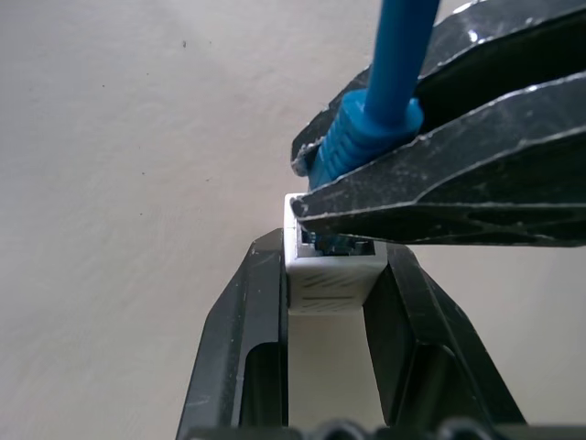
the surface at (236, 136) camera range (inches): 4.4
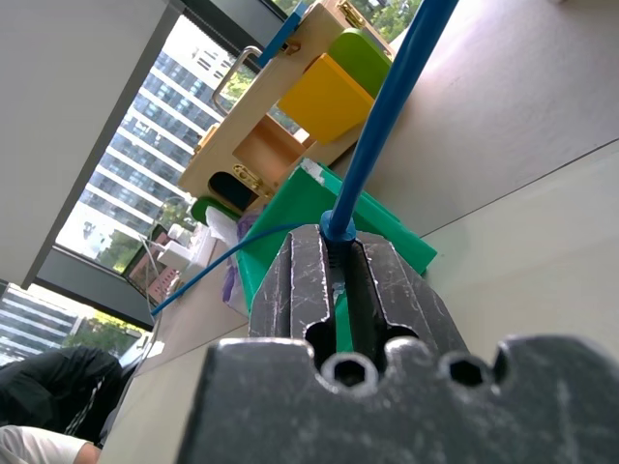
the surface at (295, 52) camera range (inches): 15.0
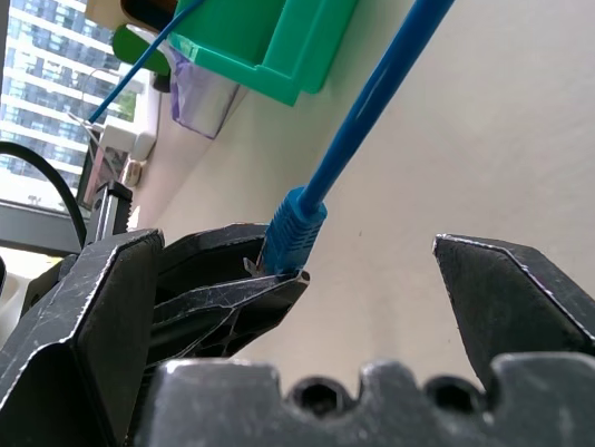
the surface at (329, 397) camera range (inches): 2.3
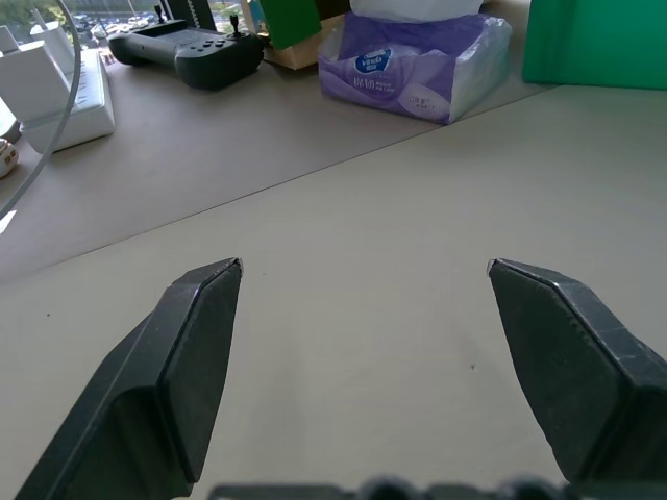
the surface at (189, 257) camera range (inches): 8.6
